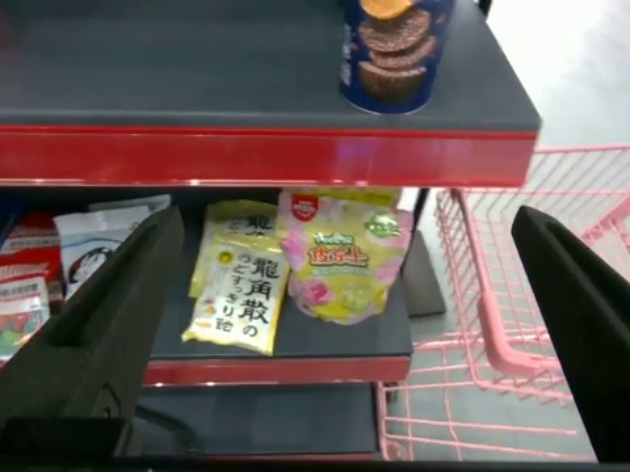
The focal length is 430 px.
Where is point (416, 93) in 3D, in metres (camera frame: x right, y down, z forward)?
(0.066, -0.092, 0.280)

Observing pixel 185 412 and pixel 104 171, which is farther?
pixel 185 412

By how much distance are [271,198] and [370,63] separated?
515mm

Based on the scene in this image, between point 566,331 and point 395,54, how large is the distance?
0.658ft

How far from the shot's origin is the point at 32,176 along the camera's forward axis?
0.291 meters

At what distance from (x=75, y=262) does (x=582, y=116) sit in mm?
1969

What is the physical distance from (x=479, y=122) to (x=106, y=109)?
24.9 cm

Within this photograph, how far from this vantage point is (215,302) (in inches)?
25.11

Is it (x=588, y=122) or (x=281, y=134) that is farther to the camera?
(x=588, y=122)

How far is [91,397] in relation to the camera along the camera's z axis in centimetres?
7.5

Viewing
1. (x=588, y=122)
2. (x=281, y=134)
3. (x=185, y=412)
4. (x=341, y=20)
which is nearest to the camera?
(x=281, y=134)

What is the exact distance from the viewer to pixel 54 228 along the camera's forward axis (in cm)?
70.8

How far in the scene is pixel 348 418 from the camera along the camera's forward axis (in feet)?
3.107

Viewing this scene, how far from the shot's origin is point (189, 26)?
1.194 feet

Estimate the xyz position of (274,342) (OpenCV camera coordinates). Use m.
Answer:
(-0.058, 0.158, 0.631)

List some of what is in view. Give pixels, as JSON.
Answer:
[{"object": "pink wire cart", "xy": [524, 342]}]

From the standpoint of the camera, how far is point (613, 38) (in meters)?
2.217

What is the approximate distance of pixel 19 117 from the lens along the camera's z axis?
281 mm
